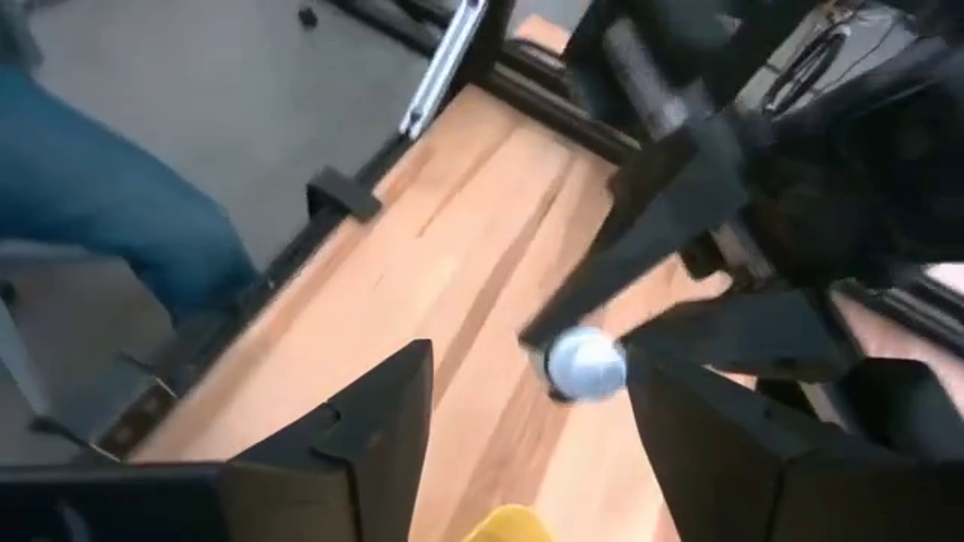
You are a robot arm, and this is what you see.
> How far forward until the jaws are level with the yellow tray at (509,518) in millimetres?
116 millimeters.
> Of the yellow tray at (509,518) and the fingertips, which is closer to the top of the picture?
The fingertips.
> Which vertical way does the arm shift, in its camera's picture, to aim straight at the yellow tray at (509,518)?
Down.
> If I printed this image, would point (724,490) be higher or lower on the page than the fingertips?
Lower.
